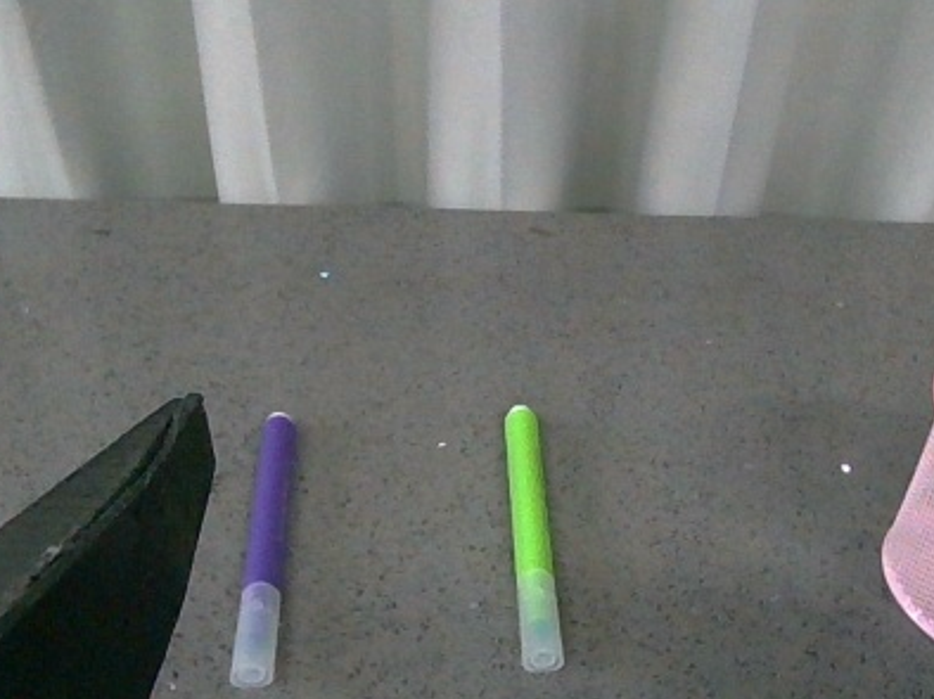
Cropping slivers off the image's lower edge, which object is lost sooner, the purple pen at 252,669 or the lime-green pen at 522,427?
the purple pen

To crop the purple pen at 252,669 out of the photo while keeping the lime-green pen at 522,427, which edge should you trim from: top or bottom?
bottom

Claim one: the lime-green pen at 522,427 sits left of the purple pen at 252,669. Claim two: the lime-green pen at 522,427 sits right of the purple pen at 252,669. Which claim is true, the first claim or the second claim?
the second claim

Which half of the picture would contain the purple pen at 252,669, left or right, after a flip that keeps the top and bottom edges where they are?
right

